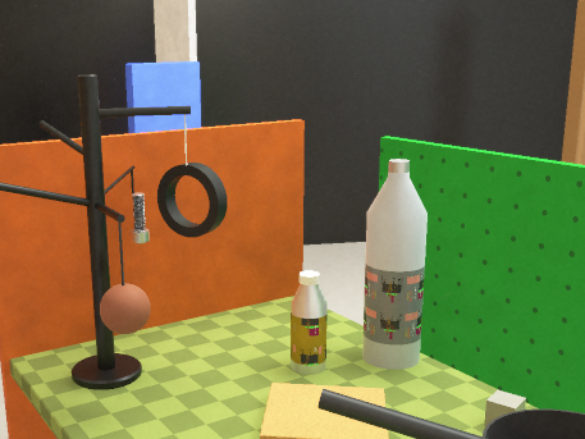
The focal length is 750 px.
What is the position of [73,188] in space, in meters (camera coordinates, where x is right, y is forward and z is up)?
(-0.347, 1.165, 0.049)

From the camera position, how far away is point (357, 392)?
1.02m

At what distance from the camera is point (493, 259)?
1346mm

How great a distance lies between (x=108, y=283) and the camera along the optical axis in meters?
1.07

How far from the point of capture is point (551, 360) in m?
1.27

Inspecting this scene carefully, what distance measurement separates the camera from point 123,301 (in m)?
0.94

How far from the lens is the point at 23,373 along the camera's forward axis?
110.7 centimetres

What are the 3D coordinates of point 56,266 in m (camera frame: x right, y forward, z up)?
(-0.378, 1.172, -0.076)

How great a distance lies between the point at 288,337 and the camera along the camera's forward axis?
126.1 cm

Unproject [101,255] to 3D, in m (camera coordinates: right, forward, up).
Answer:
(-0.273, 1.050, -0.051)

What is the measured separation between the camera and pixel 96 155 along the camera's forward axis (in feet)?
3.34

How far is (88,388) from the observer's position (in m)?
1.06
